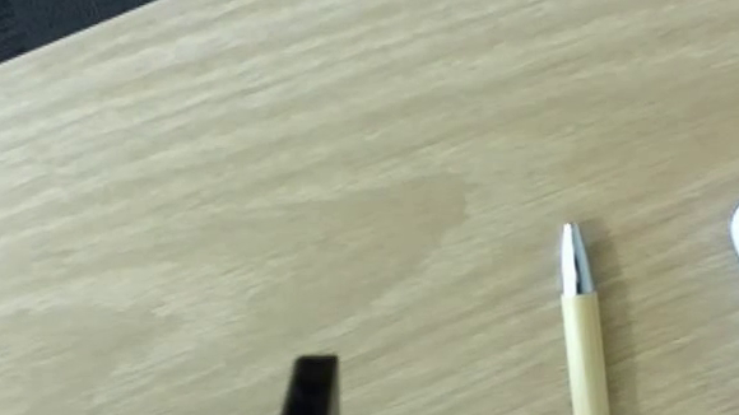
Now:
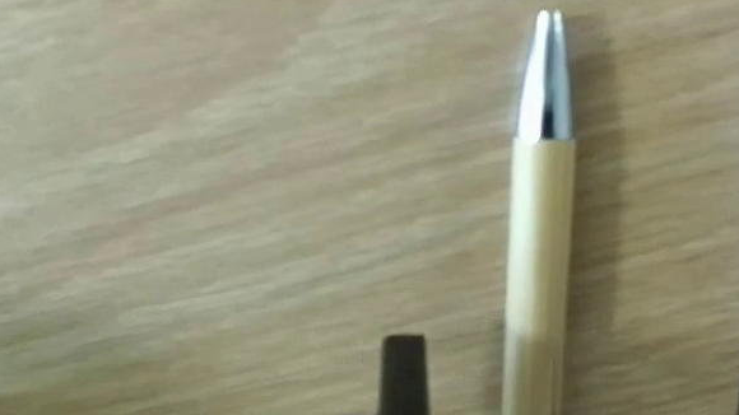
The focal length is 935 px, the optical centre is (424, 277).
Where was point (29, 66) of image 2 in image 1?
[279, 289]
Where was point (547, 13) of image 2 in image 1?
[569, 221]
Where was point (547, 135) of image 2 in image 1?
[579, 291]
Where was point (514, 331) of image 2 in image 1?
[577, 406]
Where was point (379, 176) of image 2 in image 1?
[485, 325]
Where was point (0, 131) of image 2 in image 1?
[265, 328]
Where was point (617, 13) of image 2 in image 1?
[609, 215]
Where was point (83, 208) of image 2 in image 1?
hidden
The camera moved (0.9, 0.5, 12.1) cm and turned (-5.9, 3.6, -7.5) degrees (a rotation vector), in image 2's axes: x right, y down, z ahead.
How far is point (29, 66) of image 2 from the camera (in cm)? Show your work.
Match in image 1: (279, 289)
Lens distortion: small
With the camera's turn undone = (279, 289) rotated by (5.9, -3.6, 7.5) degrees = (223, 169)
Shift in x = 223 − 29 = 194 px
Pixels from centre = 223 − 424 = -201 px
Depth = (focal length × move right − pixels from centre × move ahead) / shift = (935 × 0.9 − (-201) × 12.1) / 194 = (841.5 − (-2432.1)) / 194 = 3273.6 / 194 = 16.9 cm
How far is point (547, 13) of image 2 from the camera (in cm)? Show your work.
Match in image 1: (569, 221)
Lens distortion: small
With the camera's turn undone = (569, 221) rotated by (5.9, -3.6, 7.5) degrees = (523, 140)
Shift in y = 140 − 13 = 127 px
Pixels from centre = 140 − 277 = -137 px
Depth = (focal length × move down − pixels from centre × move ahead) / shift = (935 × 0.5 − (-137) × 12.1) / 127 = (467.5 − (-1657.7)) / 127 = 2125.2 / 127 = 16.7 cm
